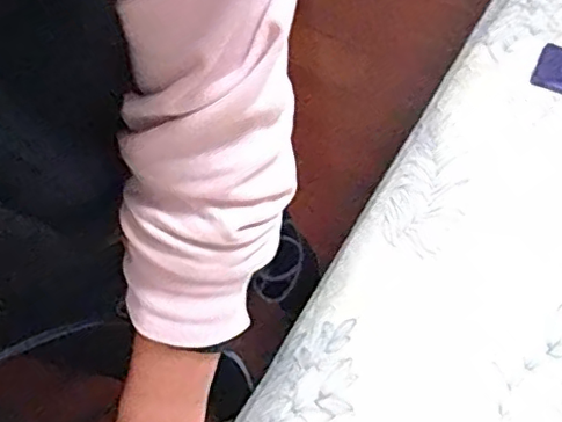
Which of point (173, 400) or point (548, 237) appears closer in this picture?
point (173, 400)

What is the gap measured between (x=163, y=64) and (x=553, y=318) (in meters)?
0.55

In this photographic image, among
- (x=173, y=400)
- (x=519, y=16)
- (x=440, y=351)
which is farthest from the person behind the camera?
(x=519, y=16)

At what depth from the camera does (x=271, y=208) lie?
1.191 ft

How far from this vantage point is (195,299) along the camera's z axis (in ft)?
1.27

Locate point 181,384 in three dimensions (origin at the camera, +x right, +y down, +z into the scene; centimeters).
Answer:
(-6.1, 11.0, 42.7)

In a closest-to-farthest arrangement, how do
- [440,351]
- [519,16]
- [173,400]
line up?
1. [173,400]
2. [440,351]
3. [519,16]

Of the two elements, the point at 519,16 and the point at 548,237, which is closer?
the point at 548,237

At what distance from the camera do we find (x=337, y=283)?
0.74 m

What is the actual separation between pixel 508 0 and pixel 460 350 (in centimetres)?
56.4

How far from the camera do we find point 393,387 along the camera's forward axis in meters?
0.67

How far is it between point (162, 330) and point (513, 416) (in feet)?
1.35

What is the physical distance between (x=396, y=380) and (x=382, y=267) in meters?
0.13

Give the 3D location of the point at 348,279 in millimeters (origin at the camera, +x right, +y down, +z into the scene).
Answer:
(79, 79, 740)

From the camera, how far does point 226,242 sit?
0.35 meters

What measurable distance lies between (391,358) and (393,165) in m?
0.27

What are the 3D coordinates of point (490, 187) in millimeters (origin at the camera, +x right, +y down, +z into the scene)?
(260, -29, 769)

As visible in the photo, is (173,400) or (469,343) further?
(469,343)

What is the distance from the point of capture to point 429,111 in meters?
0.88

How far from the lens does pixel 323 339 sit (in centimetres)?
70.3

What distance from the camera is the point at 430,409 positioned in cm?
65.1

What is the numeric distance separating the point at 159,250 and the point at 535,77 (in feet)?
2.23

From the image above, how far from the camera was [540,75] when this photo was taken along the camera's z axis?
0.86 meters
